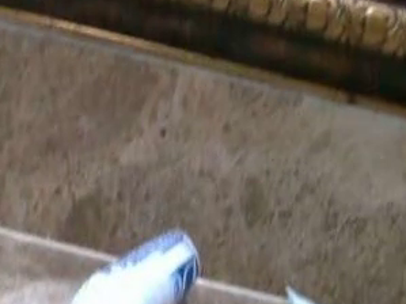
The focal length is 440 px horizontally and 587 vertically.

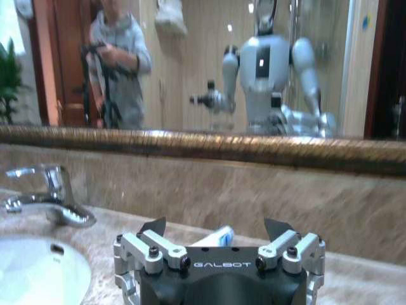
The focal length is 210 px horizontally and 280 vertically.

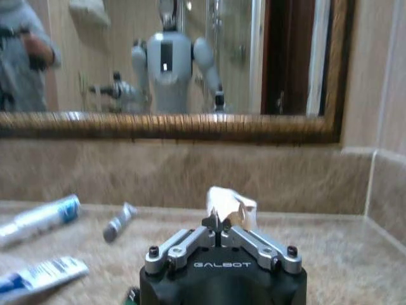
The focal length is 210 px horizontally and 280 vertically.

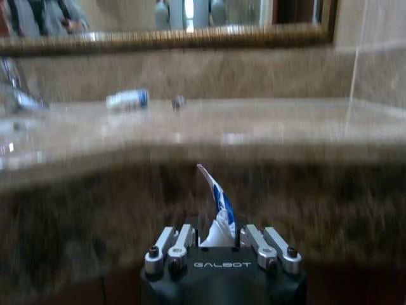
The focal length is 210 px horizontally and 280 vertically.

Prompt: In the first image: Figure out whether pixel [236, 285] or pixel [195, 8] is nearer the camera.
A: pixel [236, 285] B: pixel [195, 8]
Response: B

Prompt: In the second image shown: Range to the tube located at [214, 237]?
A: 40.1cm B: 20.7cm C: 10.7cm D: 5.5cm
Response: A

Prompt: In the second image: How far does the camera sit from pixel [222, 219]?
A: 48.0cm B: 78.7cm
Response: A

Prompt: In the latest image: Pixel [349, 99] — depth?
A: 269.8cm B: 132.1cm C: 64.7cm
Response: C

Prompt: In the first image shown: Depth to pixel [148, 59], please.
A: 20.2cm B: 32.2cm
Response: B

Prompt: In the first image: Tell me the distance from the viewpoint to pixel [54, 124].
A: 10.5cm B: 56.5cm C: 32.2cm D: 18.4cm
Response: C

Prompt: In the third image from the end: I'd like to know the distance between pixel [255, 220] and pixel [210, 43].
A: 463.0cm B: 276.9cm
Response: B

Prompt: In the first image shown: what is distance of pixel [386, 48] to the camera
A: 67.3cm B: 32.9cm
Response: B

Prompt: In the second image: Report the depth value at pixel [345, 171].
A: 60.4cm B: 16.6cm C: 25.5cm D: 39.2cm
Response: D

